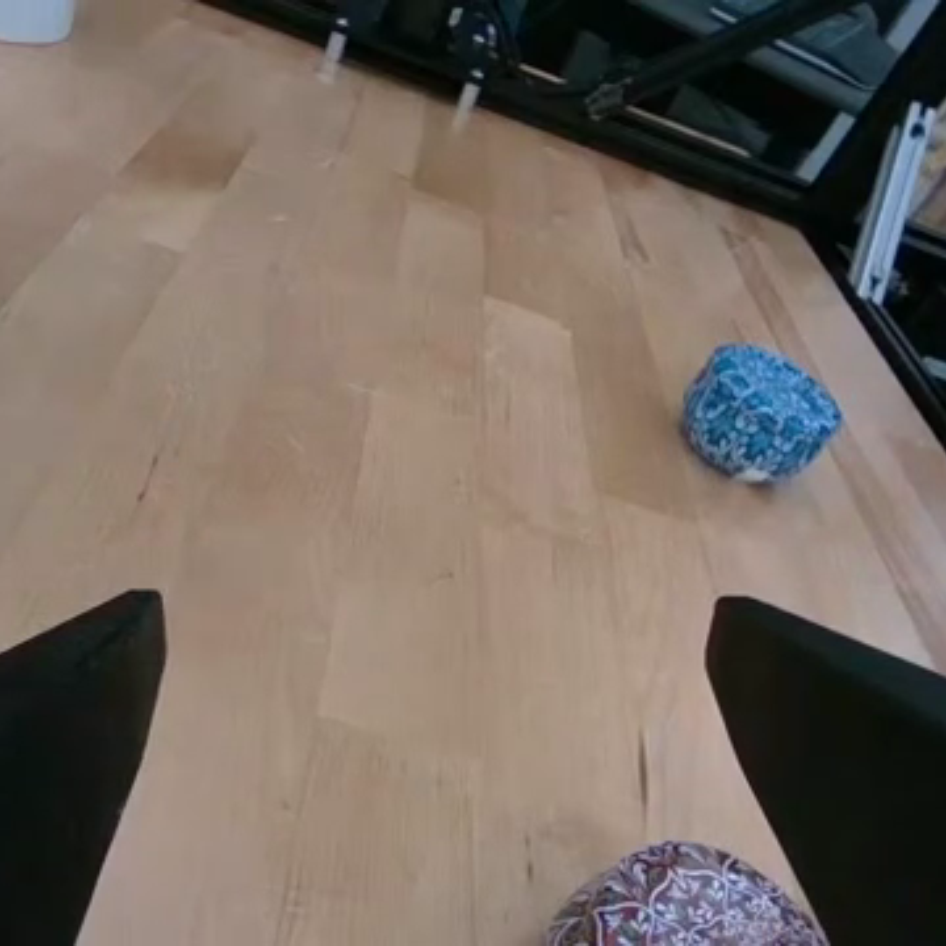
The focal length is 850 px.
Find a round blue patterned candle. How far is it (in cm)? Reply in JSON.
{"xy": [763, 416], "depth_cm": 36.4}
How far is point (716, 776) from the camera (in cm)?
25.8
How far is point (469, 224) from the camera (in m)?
0.50
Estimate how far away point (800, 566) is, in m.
0.36
